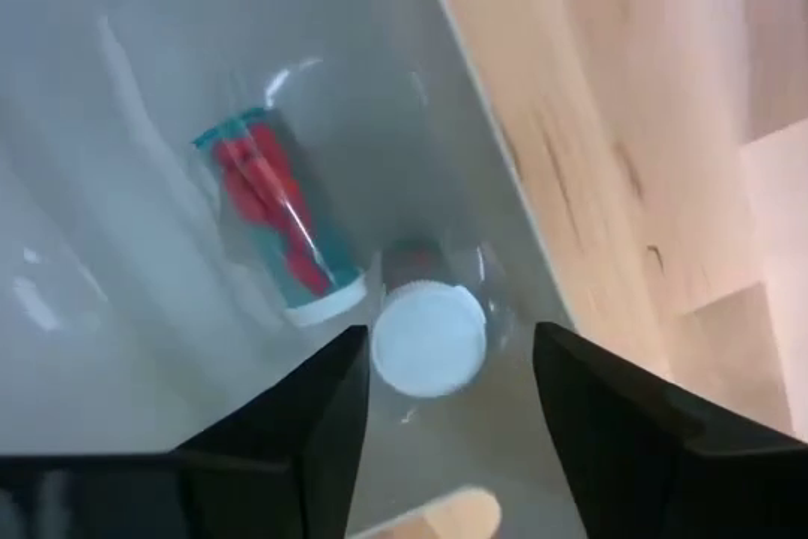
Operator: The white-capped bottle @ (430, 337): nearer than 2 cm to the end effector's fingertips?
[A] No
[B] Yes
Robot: [B]
